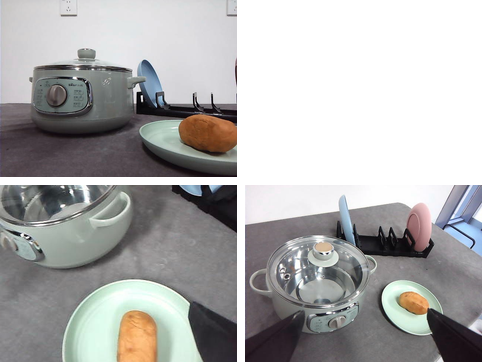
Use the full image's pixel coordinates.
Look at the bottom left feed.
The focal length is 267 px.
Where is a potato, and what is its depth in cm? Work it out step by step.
Pixel: (137, 345)
Endpoints: (117, 345), (157, 347)
Size in the image = √((157 − 117)² + (347 − 345)²) = 40 px
Real size ≈ 5.0 cm
Distance = focal length × real size / size in the image = 267 × 5.0 / 40 = 33.4 cm
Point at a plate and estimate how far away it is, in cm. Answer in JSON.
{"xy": [91, 342], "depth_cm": 39.7}
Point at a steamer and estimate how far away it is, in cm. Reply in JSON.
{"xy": [58, 201], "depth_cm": 57.7}
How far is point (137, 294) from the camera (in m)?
0.42
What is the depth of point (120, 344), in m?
0.35
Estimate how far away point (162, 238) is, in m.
0.49
